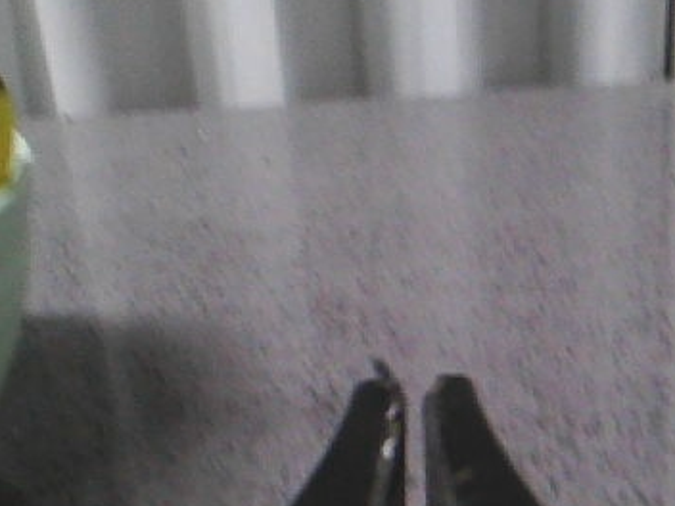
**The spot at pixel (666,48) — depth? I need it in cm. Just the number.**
64

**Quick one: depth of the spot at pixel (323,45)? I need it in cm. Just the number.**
67

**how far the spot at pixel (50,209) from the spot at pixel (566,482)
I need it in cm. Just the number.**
34

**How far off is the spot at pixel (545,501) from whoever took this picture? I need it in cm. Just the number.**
26

